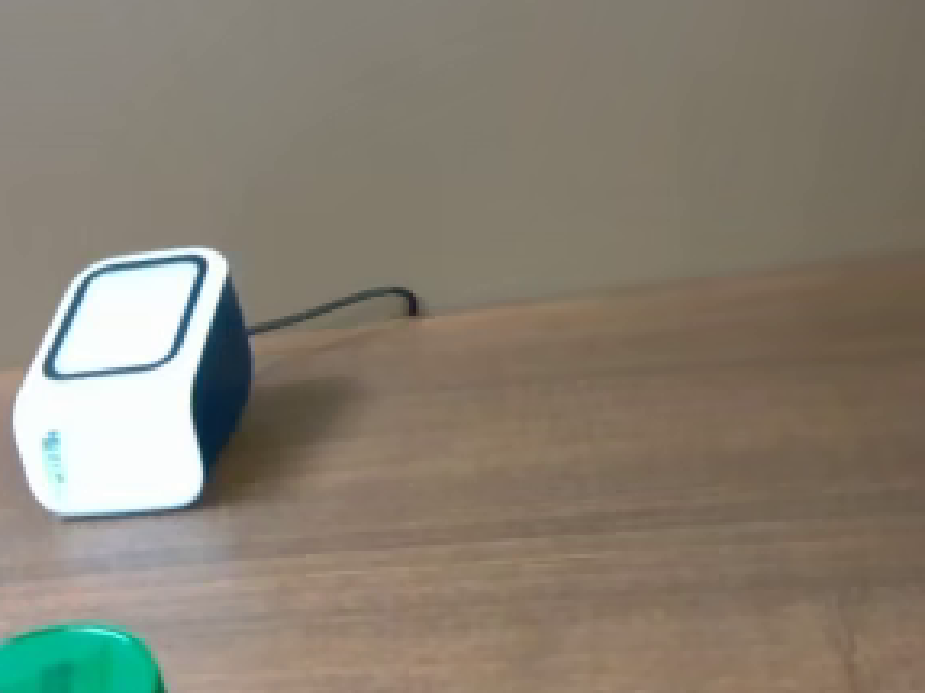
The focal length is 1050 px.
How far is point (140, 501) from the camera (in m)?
0.49
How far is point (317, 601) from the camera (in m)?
0.41
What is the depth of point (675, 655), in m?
0.35
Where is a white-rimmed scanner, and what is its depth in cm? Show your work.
Pixel: (130, 404)
Opposite edges: (24, 381), (249, 381)
Size in pixels = 249 − 24 = 225 px
Real size ≈ 10.6 cm
Depth = focal length × real size ÷ size in pixels = 1050 × 10.6 ÷ 225 = 49.5 cm
